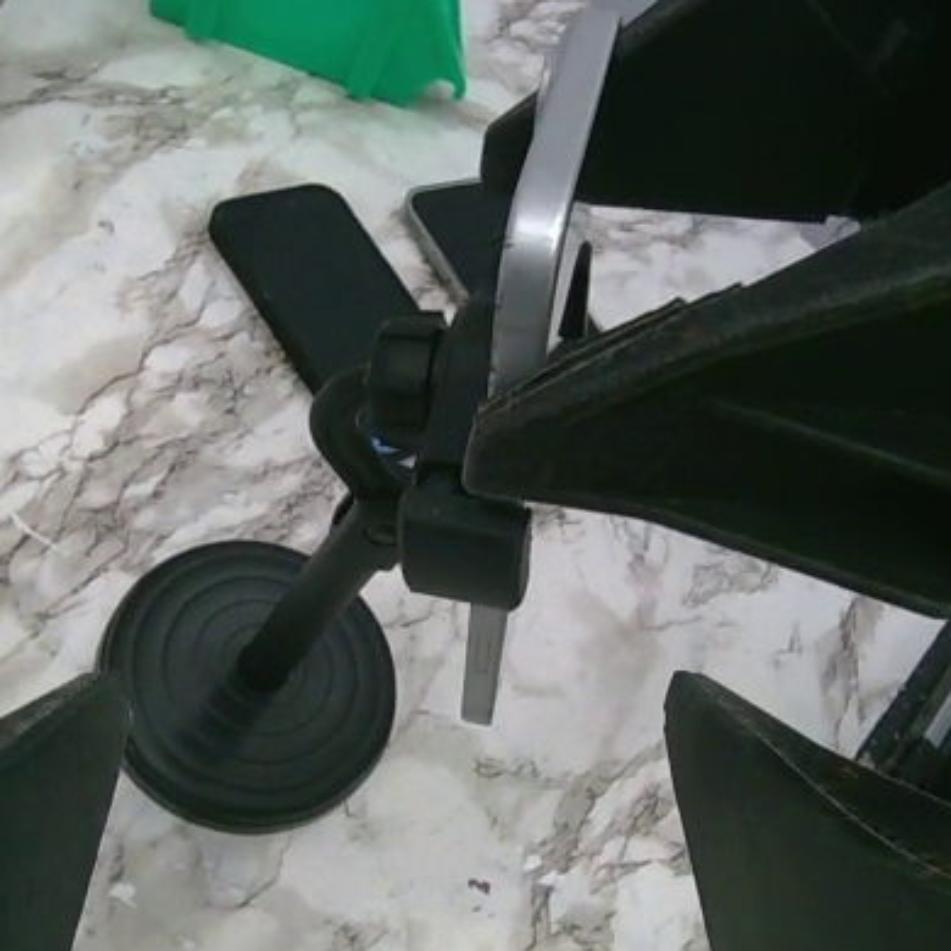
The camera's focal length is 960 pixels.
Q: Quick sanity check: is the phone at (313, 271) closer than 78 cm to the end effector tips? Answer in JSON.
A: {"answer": true}
